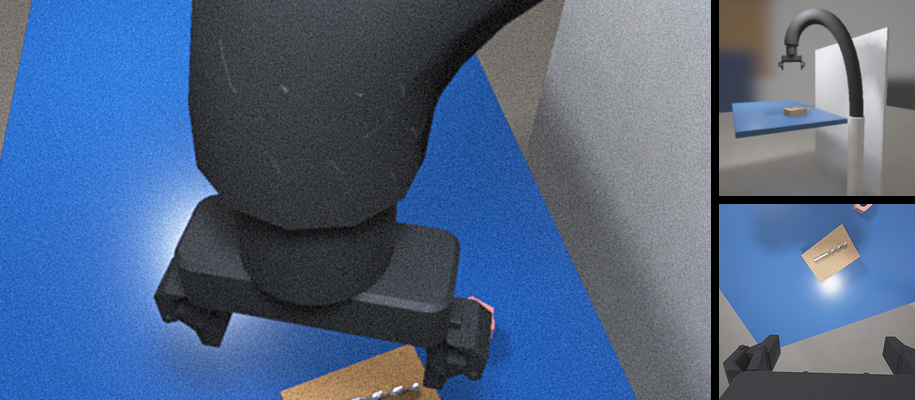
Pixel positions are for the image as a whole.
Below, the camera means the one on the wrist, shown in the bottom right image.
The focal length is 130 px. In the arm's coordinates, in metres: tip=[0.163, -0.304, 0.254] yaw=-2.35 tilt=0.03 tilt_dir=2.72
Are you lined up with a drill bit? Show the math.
Drill bit: at (828, 253)
Going straight down, the gripper lands at: (826, 283)
Gap right in the image ≈ 0.004 m
Gap up in the image ≈ 0.084 m
Image right, in the arm's axes = (cos(yaw), sin(yaw)) = (cos(-2.35), sin(-2.35)) = (-0.703, -0.711)
Image up, in the arm's axes = (-sin(yaw), cos(yaw)) = (0.711, -0.703)
Move = gap right × image right + gap up × image up = 0.004 × (-0.703, -0.711) + 0.084 × (0.711, -0.703) = (0.057, -0.062) m
Target = tip + move = (0.163, -0.304) + (0.057, -0.062) = (0.220, -0.366) m
Distance to move = √(0.057² + (-0.062)²) = 0.084 m
Lined up (within 0.02 m)? 0.084 ≥ 0.02, so no
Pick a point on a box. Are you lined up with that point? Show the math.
Box: at (833, 258)
Going straight down, the gripper lands at: (826, 283)
Gap right in the image ≈ 0.017 m
Gap up in the image ≈ 0.073 m
Image right, in the arm's axes = (cos(yaw), sin(yaw)) = (cos(-2.35), sin(-2.35)) = (-0.703, -0.711)
Image up, in the arm's axes = (-sin(yaw), cos(yaw)) = (0.711, -0.703)
Move = gap right × image right + gap up × image up = 0.017 × (-0.703, -0.711) + 0.073 × (0.711, -0.703) = (0.040, -0.063) m
Target = tip + move = (0.163, -0.304) + (0.040, -0.063) = (0.203, -0.367) m
Distance to move = √(0.040² + (-0.063)²) = 0.075 m
Lined up (within 0.02 m)? 0.075 ≥ 0.02, so no
